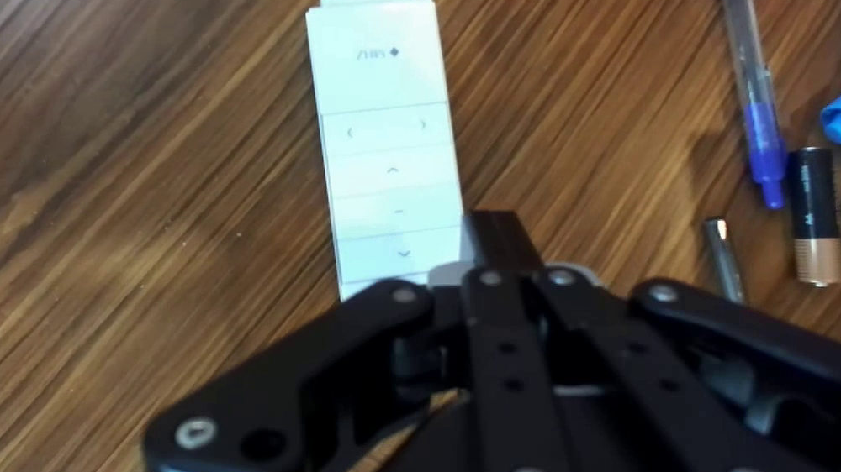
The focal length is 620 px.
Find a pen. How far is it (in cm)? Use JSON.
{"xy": [747, 39], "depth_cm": 22.6}
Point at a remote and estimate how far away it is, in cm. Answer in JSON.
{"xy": [388, 156], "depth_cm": 20.2}
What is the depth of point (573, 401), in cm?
9.4
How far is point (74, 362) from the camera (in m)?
0.201
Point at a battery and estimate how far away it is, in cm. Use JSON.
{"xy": [815, 216], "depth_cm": 21.6}
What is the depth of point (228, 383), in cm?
9.5
